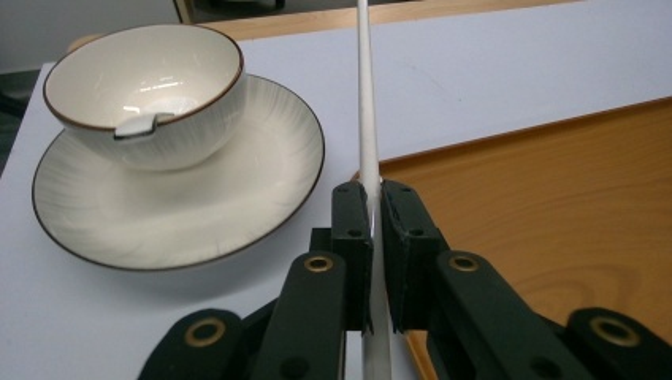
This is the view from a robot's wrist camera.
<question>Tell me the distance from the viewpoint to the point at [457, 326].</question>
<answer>62 mm.</answer>
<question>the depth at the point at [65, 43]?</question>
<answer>1137 mm or so.</answer>
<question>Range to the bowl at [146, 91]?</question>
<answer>The bowl at [146, 91] sits about 249 mm away.</answer>
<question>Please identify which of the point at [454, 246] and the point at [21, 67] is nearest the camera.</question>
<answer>Closer: the point at [454, 246]</answer>
